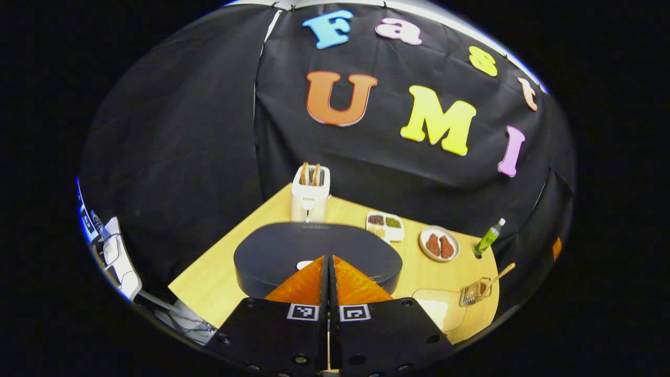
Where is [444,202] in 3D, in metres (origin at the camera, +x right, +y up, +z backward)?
(0.542, -0.066, -0.687)

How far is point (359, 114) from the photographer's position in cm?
64.1

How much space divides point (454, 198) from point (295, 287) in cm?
83.3

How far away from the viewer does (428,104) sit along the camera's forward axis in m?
0.533

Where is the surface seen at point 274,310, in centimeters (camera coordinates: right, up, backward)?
(-2.9, -6.5, -5.6)

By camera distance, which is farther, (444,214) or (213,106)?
(444,214)

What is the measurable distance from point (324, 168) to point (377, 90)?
43.8 centimetres

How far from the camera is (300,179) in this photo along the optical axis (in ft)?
1.698

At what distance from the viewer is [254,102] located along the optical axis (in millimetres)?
647

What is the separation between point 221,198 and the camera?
2.352ft

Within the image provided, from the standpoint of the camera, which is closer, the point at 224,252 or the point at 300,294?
the point at 300,294

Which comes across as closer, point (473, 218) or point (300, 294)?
point (300, 294)

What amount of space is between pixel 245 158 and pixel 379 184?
0.680 metres

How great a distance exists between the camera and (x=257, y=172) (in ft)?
2.855

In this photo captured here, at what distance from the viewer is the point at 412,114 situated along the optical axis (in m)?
0.578

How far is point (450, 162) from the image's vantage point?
0.608m

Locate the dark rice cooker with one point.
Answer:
(314, 251)

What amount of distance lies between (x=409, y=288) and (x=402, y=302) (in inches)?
16.66
